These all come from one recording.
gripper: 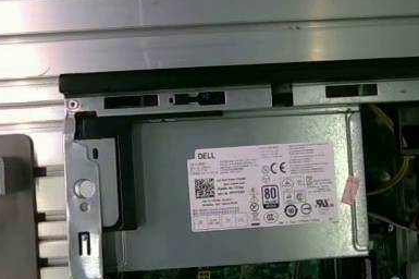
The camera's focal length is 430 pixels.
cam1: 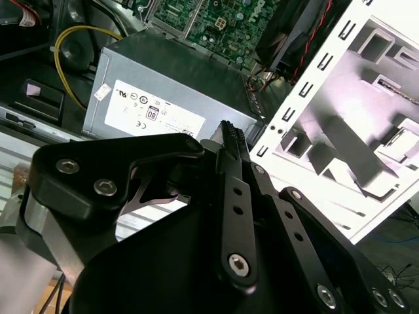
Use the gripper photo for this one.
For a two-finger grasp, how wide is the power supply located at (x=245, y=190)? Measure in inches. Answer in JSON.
{"value_in": 3.1}
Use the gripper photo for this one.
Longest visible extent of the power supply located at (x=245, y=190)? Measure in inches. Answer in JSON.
{"value_in": 4.7}
